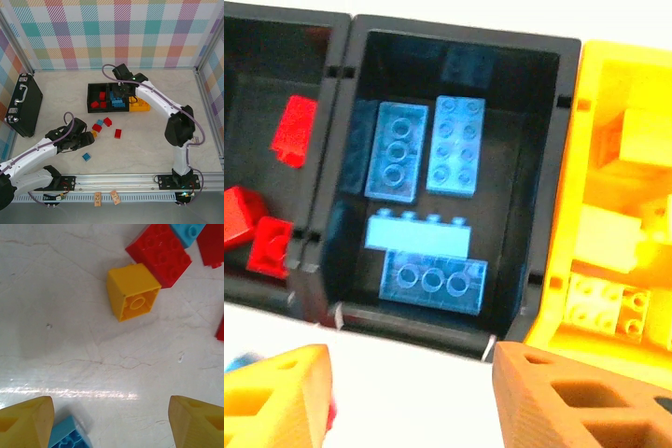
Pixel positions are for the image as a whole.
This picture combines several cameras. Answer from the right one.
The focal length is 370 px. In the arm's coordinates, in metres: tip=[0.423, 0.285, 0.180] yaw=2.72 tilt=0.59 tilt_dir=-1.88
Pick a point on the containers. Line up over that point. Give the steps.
Containers: pixel (323, 187)
Going straight down, the gripper lands at: (426, 311)
Gap right in the image: about -0.050 m
Gap up in the image: about 0.067 m
Image right, in the arm's axes = (cos(yaw), sin(yaw)) = (cos(2.72), sin(2.72)) = (-0.912, 0.409)
Image up, in the arm's axes = (-sin(yaw), cos(yaw)) = (-0.409, -0.912)
Move = gap right * image right + gap up * image up = -0.050 * (-0.912, 0.409) + 0.067 * (-0.409, -0.912) = (0.018, -0.082) m
Goal = tip + move = (0.423, 0.285) + (0.018, -0.082) = (0.441, 0.203) m
Length of the move = sqrt(0.018^2 + (-0.082)^2) = 0.084 m
Lined up already (within 0.02 m)? 0.084 >= 0.02, so no
